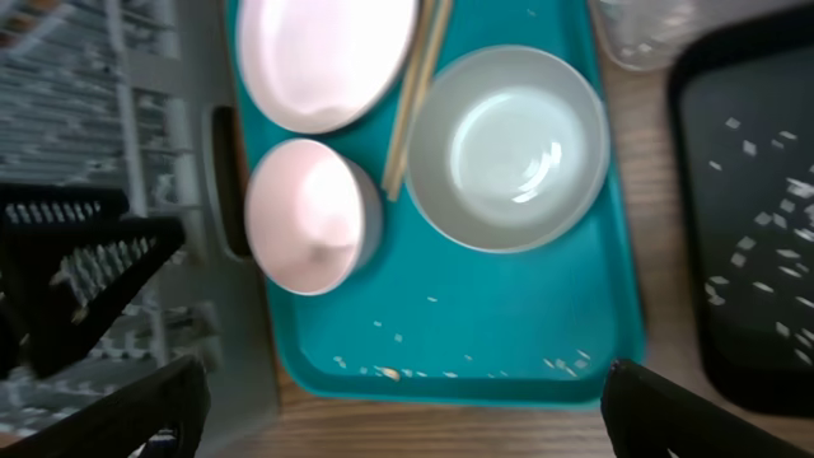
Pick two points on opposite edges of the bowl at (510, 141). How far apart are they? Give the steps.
Physical size ≈ 12.2 cm
Edges: (462, 245), (556, 57)
Apparent size = √((556 - 462)² + (245 - 57)²) = 210 px
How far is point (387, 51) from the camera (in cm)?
32.1
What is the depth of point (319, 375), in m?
0.376
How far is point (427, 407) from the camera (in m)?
0.331
